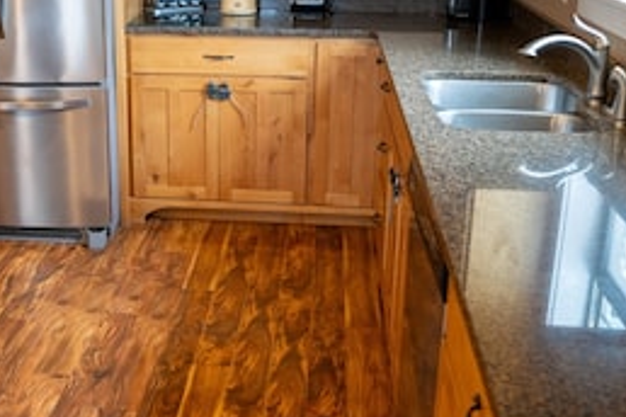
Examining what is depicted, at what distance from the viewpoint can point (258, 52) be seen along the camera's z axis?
3723 millimetres

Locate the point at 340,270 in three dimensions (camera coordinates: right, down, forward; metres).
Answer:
(0.10, 0.24, 3.64)

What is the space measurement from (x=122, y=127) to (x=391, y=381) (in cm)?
172

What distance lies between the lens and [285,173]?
12.8ft

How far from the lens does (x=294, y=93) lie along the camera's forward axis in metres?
3.78

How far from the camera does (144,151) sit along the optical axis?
388 cm

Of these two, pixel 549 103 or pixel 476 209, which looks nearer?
pixel 476 209

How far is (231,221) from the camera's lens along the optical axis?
13.4 feet

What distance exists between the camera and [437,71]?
2845 millimetres

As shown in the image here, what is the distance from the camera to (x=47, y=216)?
3749mm

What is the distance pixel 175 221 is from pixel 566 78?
76.3 inches

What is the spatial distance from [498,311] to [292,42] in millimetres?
2593

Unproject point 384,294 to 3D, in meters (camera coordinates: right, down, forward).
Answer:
(0.22, 0.27, 2.94)

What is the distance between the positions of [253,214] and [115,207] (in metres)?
0.63

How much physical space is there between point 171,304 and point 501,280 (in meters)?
2.06

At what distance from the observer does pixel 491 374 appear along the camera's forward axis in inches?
44.3

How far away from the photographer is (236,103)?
3.80 meters

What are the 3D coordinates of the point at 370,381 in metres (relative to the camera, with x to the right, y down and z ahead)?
(0.16, 0.52, 2.84)

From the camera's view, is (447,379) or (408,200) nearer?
(447,379)

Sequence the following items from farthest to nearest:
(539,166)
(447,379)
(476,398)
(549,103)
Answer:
(549,103)
(539,166)
(447,379)
(476,398)

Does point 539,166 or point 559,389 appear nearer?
point 559,389

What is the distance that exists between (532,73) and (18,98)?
6.60ft

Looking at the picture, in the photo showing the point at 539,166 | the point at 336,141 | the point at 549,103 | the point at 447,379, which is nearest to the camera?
the point at 447,379
